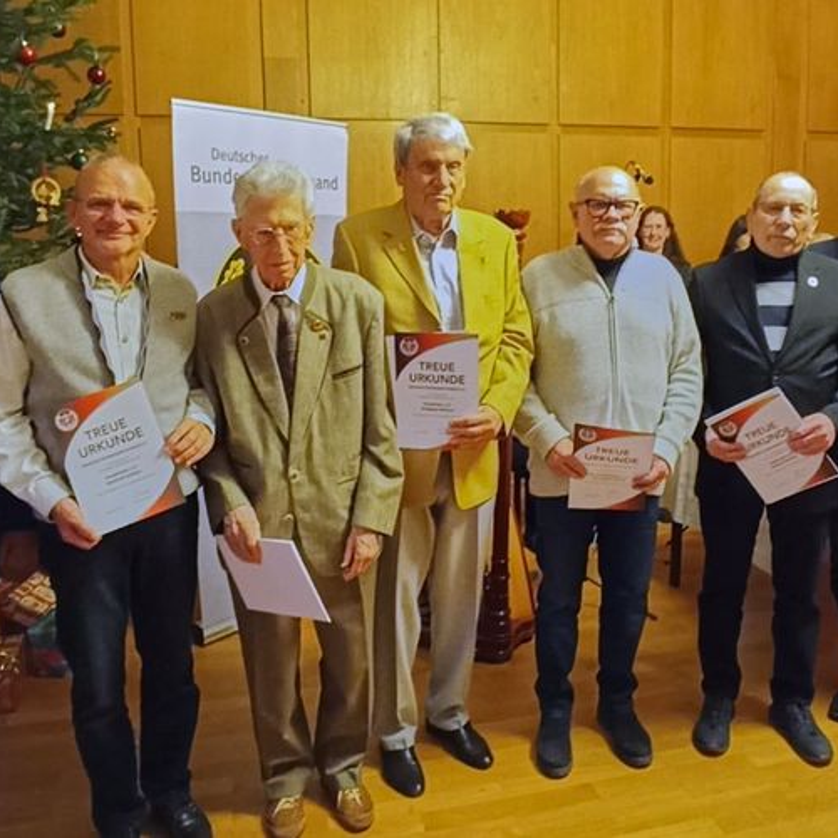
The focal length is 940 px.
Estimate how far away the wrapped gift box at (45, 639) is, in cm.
327.0
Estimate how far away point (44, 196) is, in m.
2.688
